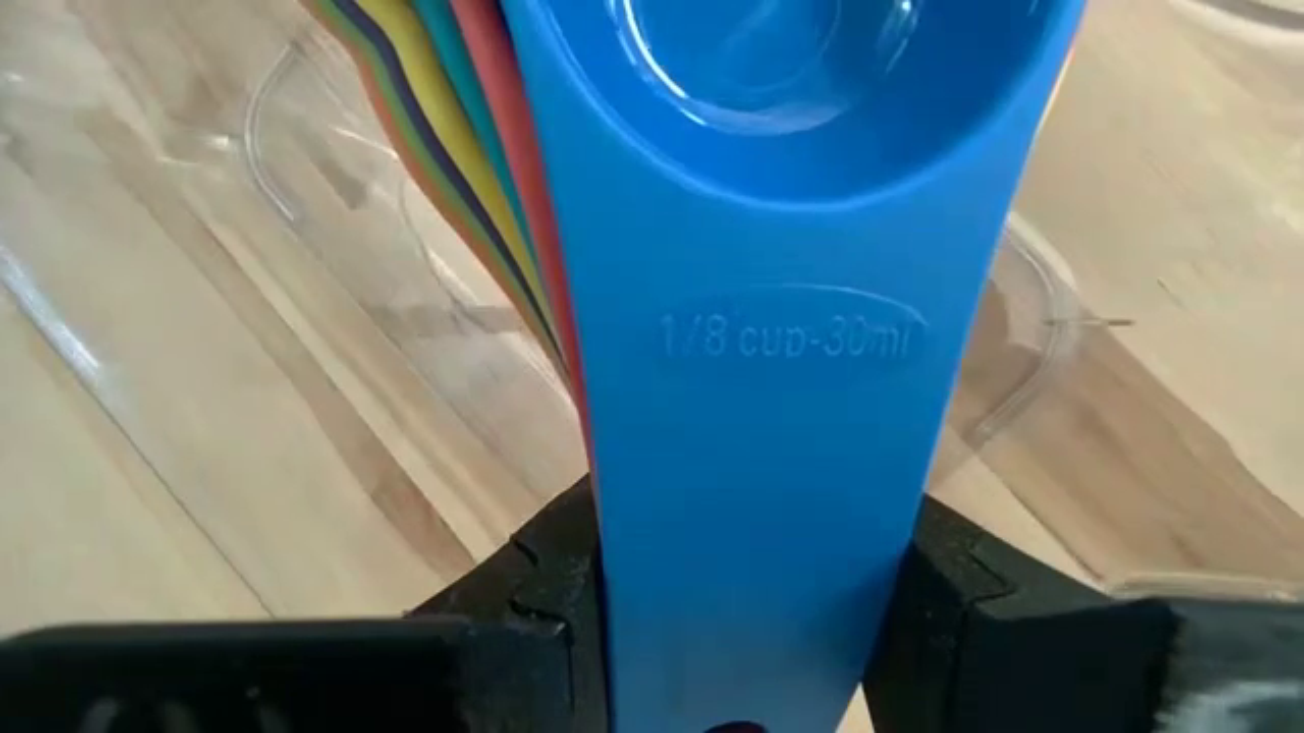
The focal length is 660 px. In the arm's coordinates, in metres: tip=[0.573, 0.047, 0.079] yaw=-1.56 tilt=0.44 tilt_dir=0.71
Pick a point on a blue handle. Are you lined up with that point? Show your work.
Blue handle: at (785, 184)
Where the gripper would land: (729, 480)
Gap right in the image ≈ 0.014 m
Gap up in the image ≈ 0.037 m
Image right, in the arm's axes = (cos(yaw), sin(yaw)) = (cos(-1.56), sin(-1.56)) = (0.011, -1.000)
Image up, in the arm's axes = (-sin(yaw), cos(yaw)) = (1.000, 0.011)
Move = gap right · image right + gap up · image up = 0.014 · (0.011, -1.000) + 0.037 · (1.000, 0.011) = (0.037, -0.014) m
New position = tip + move = (0.573, 0.047) + (0.037, -0.014) = (0.610, 0.033) m
Distance to move = √(0.037² + (-0.014)²) = 0.040 m
Lined up (within 0.02 m)? 0.040 ≥ 0.02, so no
